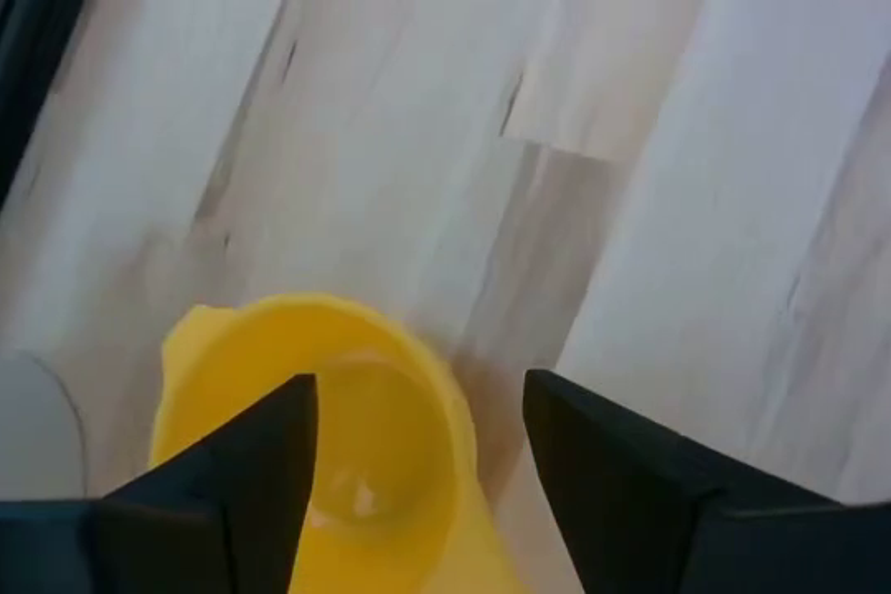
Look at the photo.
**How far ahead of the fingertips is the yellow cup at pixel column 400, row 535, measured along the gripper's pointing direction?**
The yellow cup at pixel column 400, row 535 is 0.023 meters ahead.

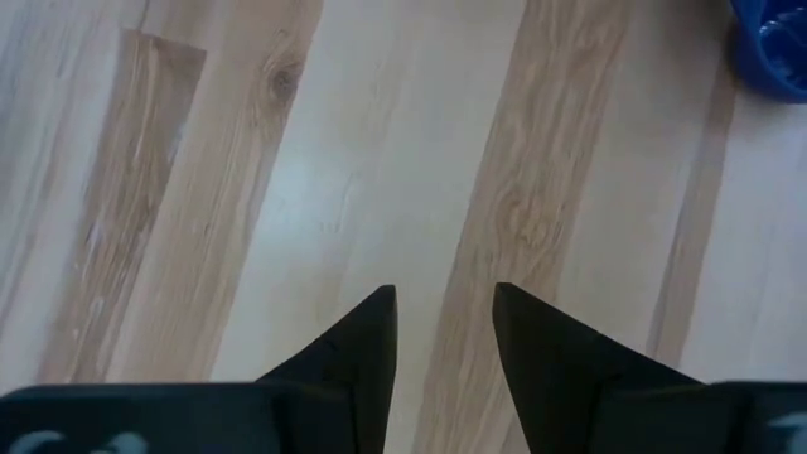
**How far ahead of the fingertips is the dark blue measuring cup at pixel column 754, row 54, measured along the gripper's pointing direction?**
The dark blue measuring cup at pixel column 754, row 54 is 0.084 meters ahead.

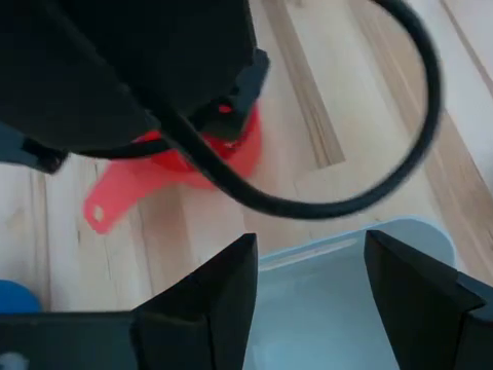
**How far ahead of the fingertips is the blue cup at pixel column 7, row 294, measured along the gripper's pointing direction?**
The blue cup at pixel column 7, row 294 is 0.083 meters ahead.

